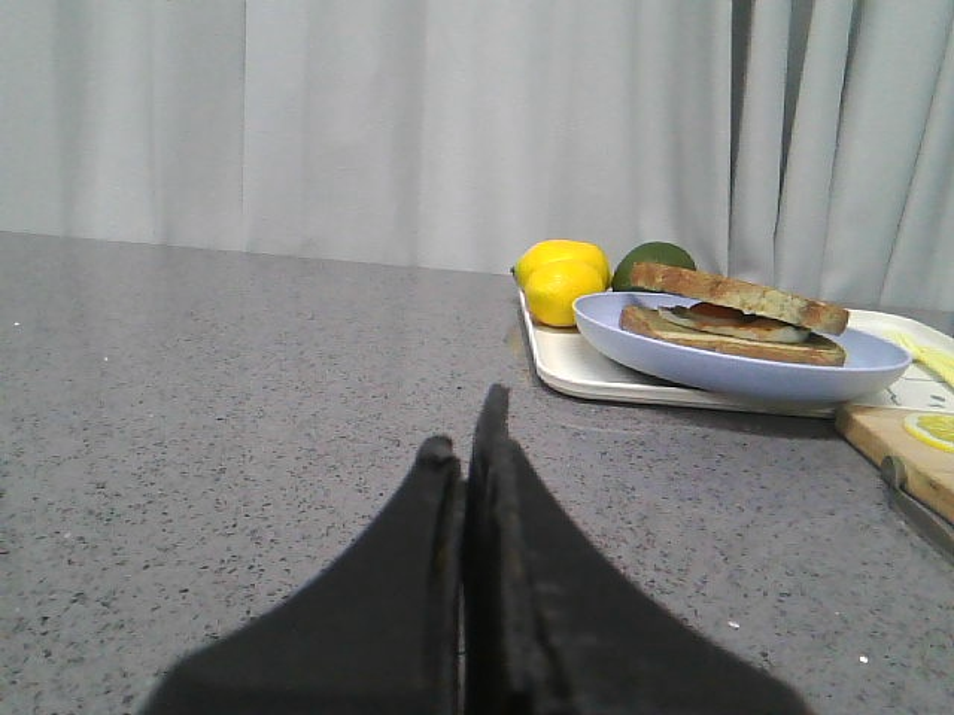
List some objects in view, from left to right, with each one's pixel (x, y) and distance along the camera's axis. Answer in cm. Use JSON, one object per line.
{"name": "yellow lemon", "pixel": [550, 291], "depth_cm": 58.0}
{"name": "yellow lemon", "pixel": [550, 250], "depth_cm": 64.6}
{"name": "white tray", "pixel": [562, 359], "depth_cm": 53.1}
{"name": "yellow lemon", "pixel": [662, 252], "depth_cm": 65.1}
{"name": "sandwich", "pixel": [731, 316], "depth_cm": 50.9}
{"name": "white curtain", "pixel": [807, 146], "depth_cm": 76.9}
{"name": "blue plate", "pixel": [874, 362], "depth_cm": 50.7}
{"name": "wooden cutting board", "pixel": [877, 432], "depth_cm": 41.1}

